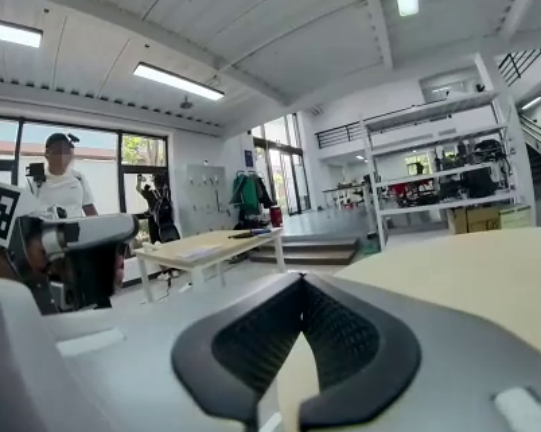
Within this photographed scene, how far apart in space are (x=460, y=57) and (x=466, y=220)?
7.797 ft

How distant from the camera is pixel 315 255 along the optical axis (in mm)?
3012

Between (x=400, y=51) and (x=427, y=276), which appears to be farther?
(x=400, y=51)

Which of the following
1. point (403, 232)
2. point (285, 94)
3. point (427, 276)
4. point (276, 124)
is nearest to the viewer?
point (427, 276)

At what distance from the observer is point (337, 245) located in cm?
296.9

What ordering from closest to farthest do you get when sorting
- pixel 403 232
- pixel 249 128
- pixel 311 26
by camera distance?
pixel 311 26
pixel 403 232
pixel 249 128

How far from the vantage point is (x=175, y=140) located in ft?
12.13

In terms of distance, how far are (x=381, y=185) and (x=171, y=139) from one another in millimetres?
3763

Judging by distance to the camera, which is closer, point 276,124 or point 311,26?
point 311,26

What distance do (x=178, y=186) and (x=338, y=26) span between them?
3476mm

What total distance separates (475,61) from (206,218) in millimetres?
5160

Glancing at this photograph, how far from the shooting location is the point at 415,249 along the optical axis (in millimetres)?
694

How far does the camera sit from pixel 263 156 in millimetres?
5609

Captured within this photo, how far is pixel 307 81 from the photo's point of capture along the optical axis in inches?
111.06

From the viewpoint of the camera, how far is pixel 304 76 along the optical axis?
2.64 m

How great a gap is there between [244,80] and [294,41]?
35.00 inches

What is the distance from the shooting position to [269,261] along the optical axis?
11.098 feet

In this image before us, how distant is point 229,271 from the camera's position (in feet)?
10.76

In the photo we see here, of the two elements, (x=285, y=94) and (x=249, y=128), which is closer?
(x=285, y=94)

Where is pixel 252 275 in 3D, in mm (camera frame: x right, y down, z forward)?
(-269, 855, 2976)

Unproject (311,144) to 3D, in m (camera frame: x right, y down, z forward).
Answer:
(1.240, -2.192, 5.876)

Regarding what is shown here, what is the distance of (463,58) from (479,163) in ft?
5.67

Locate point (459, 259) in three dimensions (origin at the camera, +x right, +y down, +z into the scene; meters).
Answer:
(0.586, 0.169, 0.485)
